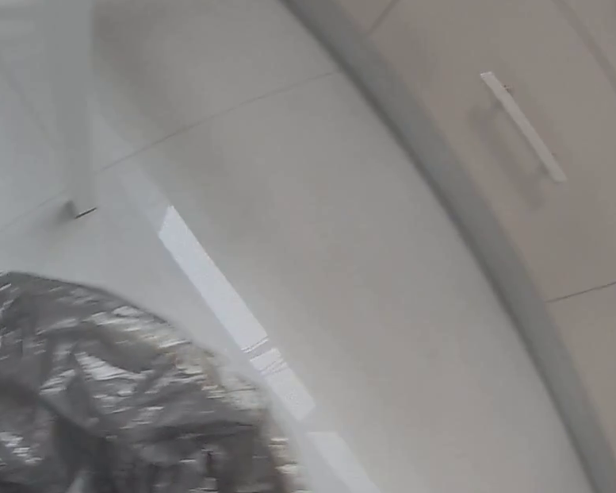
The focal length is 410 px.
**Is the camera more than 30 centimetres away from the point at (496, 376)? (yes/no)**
Yes

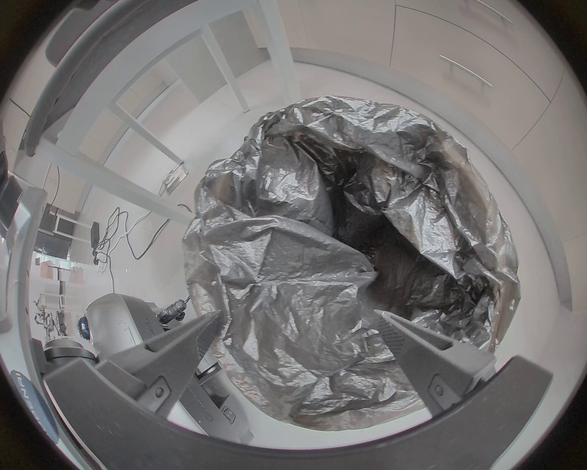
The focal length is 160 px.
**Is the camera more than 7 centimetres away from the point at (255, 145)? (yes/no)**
Yes

